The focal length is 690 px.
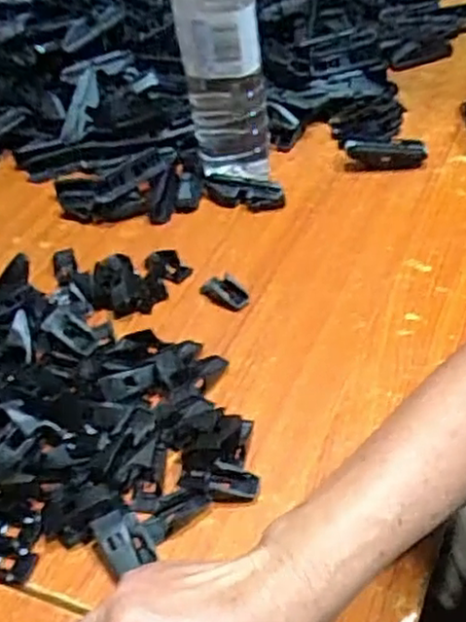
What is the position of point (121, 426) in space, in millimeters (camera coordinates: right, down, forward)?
(-70, 74, 438)

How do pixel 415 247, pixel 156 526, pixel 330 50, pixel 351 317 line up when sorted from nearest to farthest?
pixel 156 526, pixel 351 317, pixel 415 247, pixel 330 50

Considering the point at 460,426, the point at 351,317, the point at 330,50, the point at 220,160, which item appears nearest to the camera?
the point at 460,426

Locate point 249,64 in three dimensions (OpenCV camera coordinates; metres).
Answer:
(0.015, -0.195, 0.583)

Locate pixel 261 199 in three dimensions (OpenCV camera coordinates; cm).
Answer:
(2.6, -9.6, 61.7)

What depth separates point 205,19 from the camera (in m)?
0.55

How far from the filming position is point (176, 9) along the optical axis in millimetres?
544

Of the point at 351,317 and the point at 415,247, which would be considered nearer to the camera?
the point at 351,317

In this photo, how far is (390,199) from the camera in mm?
614

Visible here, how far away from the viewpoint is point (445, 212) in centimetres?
58.5

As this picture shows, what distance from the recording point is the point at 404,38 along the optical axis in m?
0.81

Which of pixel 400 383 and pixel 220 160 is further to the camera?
pixel 220 160

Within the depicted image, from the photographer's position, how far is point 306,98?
70.4 cm

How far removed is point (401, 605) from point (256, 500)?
0.344 feet

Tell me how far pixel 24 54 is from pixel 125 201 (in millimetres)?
221

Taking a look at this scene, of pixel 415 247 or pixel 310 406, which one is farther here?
pixel 415 247

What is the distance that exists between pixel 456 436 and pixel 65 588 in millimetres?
232

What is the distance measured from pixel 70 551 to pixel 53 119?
46.5 cm

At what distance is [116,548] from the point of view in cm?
38.1

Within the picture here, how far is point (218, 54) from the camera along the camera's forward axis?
0.57m

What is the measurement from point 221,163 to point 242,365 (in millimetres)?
227

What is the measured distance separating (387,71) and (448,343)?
0.40 meters

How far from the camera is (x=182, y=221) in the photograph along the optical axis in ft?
2.03
